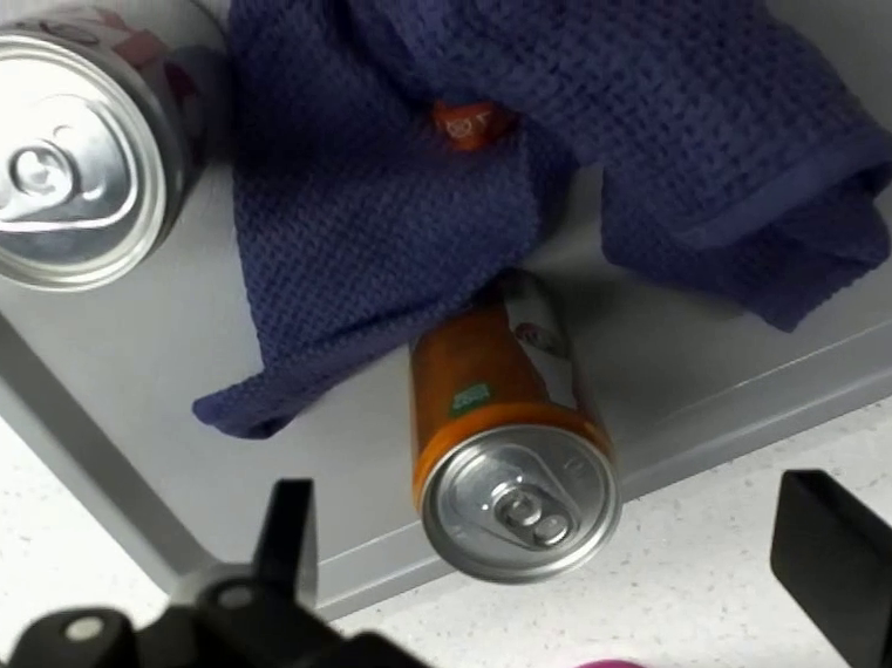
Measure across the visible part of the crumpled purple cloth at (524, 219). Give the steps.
Real size ≈ 18.9 cm
Edges: (235, 219), (883, 219)
Size in pixels = 883 - 235 = 648 px
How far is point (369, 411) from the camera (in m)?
0.336
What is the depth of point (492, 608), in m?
0.393
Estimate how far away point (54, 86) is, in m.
0.174
